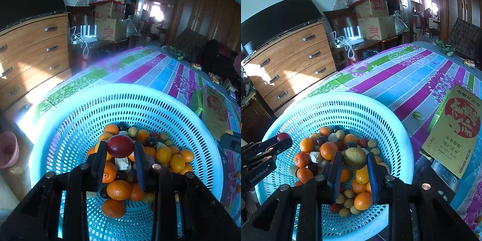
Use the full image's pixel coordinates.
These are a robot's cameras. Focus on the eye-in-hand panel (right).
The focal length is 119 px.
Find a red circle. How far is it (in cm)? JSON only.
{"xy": [458, 129], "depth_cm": 19.0}
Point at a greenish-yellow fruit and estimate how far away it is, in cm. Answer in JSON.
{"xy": [355, 158], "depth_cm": 11.0}
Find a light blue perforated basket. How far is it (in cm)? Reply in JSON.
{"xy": [347, 100], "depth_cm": 29.2}
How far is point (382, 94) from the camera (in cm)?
42.8
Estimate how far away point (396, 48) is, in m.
0.69
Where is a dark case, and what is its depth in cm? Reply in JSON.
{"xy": [442, 179], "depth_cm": 16.2}
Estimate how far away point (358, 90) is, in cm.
45.8
